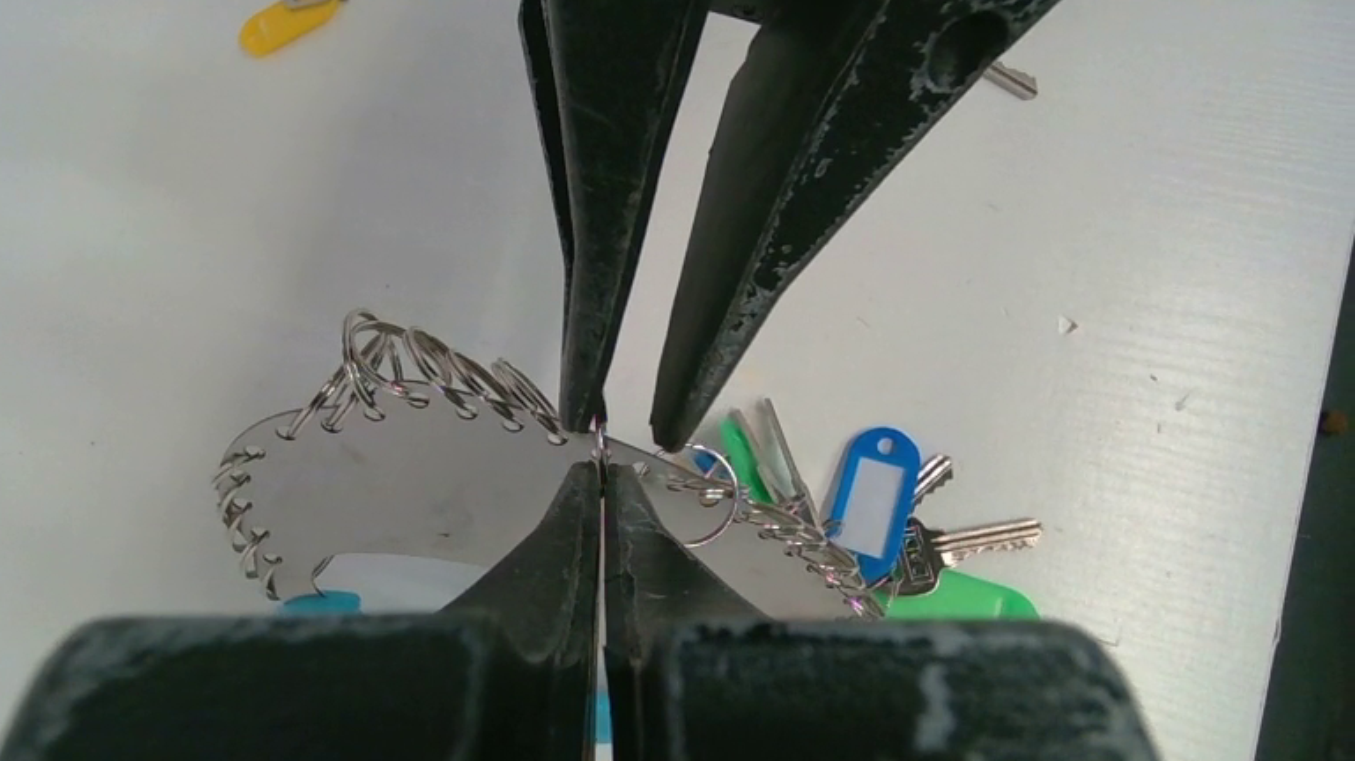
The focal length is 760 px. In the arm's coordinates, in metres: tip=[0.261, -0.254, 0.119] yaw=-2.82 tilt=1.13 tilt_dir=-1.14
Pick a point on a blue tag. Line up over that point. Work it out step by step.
Blue tag: at (880, 469)
Spot straight below the gripper: (680, 518)
Offset right in the image ≈ 0.064 m
Offset up in the image ≈ 0.014 m
Image right, in the arm's axes = (cos(yaw), sin(yaw)) = (cos(-2.82), sin(-2.82)) = (-0.949, -0.316)
Image up, in the arm's axes = (-sin(yaw), cos(yaw)) = (0.316, -0.949)
Move = offset right · image right + offset up · image up = 0.064 · (-0.949, -0.316) + 0.014 · (0.316, -0.949) = (-0.056, -0.034) m
New position = tip + move = (0.261, -0.254) + (-0.056, -0.034) = (0.205, -0.288) m
Distance to move = √((-0.056)² + (-0.034)²) = 0.066 m
Lined up before moving (within 0.02 m)? 0.066 ≥ 0.02, so no
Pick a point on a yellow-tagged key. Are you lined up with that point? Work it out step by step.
Yellow-tagged key: at (279, 25)
Spot straight below the gripper: (680, 518)
Offset right in the image ≈ -0.167 m
Offset up in the image ≈ 0.213 m
Image right, in the arm's axes = (cos(yaw), sin(yaw)) = (cos(-2.82), sin(-2.82)) = (-0.949, -0.316)
Image up, in the arm's axes = (-sin(yaw), cos(yaw)) = (0.316, -0.949)
Move = offset right · image right + offset up · image up = -0.167 · (-0.949, -0.316) + 0.213 · (0.316, -0.949) = (0.226, -0.149) m
New position = tip + move = (0.261, -0.254) + (0.226, -0.149) = (0.487, -0.403) m
Distance to move = √(0.226² + (-0.149)²) = 0.271 m
Lined up (within 0.02 m)? 0.271 ≥ 0.02, so no
